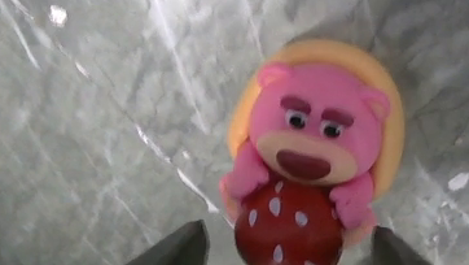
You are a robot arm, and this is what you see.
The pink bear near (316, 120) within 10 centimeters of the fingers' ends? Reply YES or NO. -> YES
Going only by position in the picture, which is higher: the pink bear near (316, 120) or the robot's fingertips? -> The pink bear near (316, 120)
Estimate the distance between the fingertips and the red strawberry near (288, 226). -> About 19 millimeters
